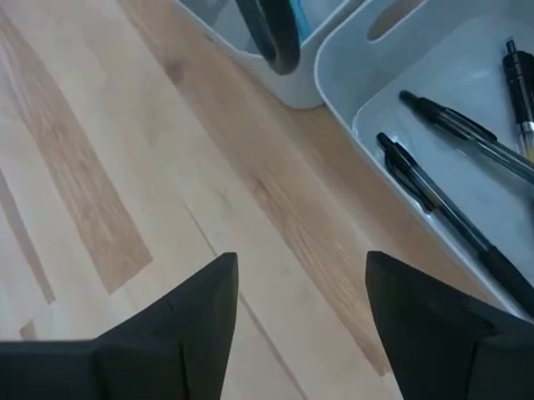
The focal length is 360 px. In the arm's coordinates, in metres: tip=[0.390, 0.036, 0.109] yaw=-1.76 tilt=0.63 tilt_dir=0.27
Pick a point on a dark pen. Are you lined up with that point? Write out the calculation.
Dark pen: at (405, 170)
Spot straight below the gripper: (344, 269)
Error right in the image ≈ 0.039 m
Error up in the image ≈ 0.057 m
Image right, in the arm's axes = (cos(yaw), sin(yaw)) = (cos(-1.76), sin(-1.76)) = (-0.188, -0.982)
Image up, in the arm's axes = (-sin(yaw), cos(yaw)) = (0.982, -0.188)
Move = error right × image right + error up × image up = 0.039 × (-0.188, -0.982) + 0.057 × (0.982, -0.188) = (0.049, -0.049) m
New position = tip + move = (0.390, 0.036) + (0.049, -0.049) = (0.439, -0.013) m
Length of the move = √(0.049² + (-0.049)²) = 0.069 m
Lined up (within 0.02 m)? 0.069 ≥ 0.02, so no
